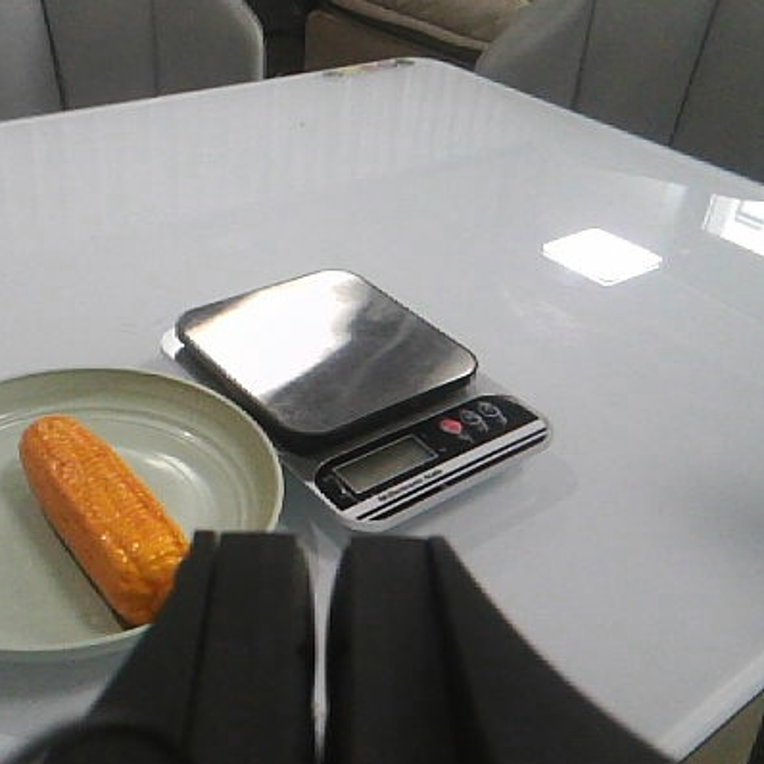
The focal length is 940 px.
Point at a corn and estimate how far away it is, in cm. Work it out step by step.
Position in the image: (110, 519)
Opposite edges: (64, 542), (143, 483)
Size in pixels = √((143 - 64)² + (542 - 483)²) = 99 px
True size ≈ 4.2 cm
Distance = focal length × true size / size in pixels = 940 × 4.2 / 99 = 39.9 cm
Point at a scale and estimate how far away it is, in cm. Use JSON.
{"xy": [379, 409], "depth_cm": 49.8}
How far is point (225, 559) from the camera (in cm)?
10.5
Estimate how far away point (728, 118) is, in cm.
112.2
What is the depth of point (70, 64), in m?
1.223
